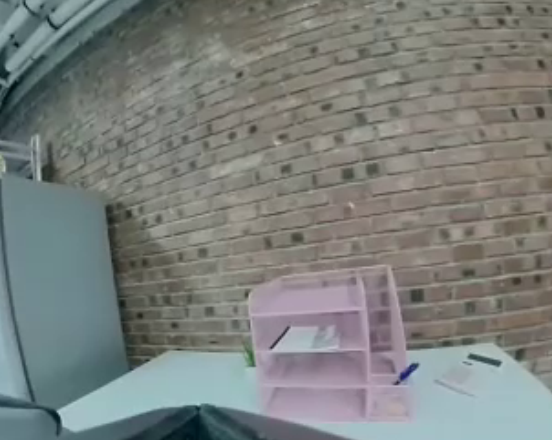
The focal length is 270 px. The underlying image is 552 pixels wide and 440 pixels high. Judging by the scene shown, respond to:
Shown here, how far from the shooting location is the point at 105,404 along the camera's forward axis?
55.8cm

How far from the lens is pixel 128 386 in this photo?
0.681 metres

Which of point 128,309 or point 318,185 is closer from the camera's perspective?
point 318,185

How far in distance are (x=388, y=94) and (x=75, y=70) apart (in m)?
1.604

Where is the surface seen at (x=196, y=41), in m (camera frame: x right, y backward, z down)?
(-0.299, -1.099, -0.790)

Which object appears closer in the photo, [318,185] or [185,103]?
[318,185]

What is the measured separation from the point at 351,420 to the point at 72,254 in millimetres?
1032

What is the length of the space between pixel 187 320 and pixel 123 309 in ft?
1.161

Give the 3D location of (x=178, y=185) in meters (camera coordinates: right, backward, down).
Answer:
(-0.383, -1.065, -0.148)

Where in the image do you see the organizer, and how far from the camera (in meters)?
[326,345], 0.520 meters

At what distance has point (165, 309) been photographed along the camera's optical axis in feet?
3.398

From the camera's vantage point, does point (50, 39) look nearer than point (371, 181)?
No

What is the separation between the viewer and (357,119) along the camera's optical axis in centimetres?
93.8

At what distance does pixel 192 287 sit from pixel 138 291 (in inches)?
11.24

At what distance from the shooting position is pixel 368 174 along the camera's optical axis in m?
0.919

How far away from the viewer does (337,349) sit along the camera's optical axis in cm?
50.2

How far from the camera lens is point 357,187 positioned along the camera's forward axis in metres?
0.922

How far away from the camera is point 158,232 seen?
107.0 centimetres
